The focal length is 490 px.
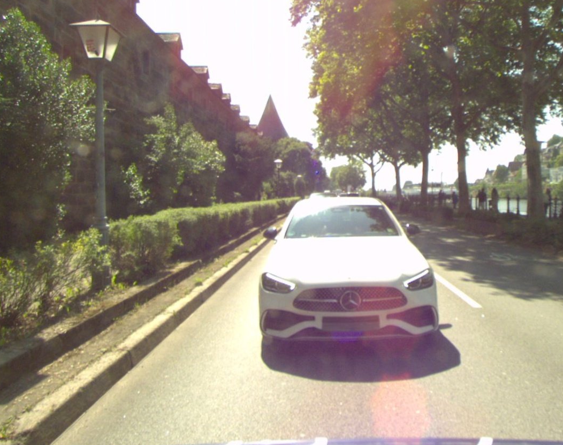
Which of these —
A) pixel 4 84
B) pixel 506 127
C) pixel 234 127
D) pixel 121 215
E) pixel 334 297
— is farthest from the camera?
pixel 234 127

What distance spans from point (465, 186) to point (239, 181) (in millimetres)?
19722

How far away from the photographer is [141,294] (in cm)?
671

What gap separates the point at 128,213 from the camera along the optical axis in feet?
57.0

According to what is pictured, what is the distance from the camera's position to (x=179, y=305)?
6.83 m

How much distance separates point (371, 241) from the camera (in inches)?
268

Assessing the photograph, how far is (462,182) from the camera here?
27.8m

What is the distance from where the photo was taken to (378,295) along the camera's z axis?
14.8 feet

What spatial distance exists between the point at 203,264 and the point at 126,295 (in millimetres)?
2646

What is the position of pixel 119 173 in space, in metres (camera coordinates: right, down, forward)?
(-5.97, -1.87, 18.87)

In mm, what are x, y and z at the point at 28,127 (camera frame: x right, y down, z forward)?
(-5083, -1965, 10334)

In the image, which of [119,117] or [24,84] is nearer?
[24,84]

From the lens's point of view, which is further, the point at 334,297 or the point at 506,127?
the point at 506,127

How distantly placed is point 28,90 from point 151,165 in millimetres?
9165

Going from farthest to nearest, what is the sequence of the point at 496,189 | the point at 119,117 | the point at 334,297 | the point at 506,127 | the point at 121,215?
the point at 506,127 > the point at 496,189 > the point at 119,117 > the point at 121,215 > the point at 334,297

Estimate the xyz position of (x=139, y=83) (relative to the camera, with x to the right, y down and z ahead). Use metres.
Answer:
(-5.95, -6.00, 21.18)

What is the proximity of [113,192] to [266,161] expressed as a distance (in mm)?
25262

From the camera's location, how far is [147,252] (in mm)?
7011

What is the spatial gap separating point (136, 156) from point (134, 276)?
470 inches

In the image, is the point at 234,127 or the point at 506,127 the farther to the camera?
the point at 234,127

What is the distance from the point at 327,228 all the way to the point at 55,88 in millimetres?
6928

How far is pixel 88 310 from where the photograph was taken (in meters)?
5.89

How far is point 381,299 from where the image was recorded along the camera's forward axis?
4487 millimetres
